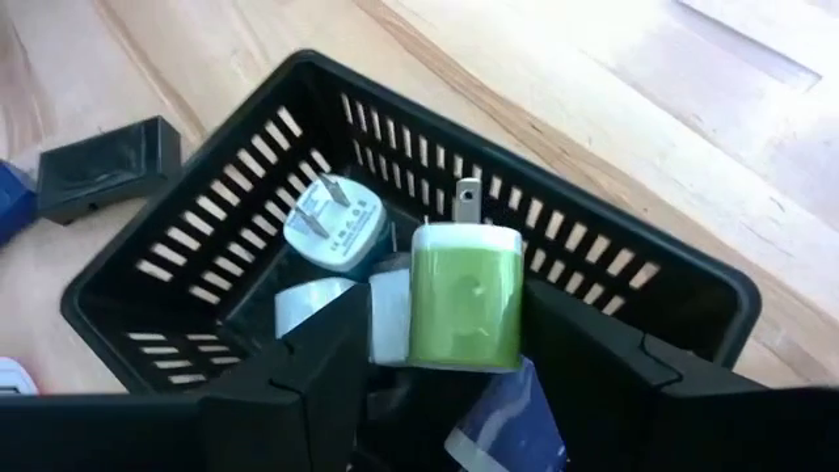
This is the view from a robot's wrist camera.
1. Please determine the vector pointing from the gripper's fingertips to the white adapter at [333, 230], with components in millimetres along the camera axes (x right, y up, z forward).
(-39, 20, 33)
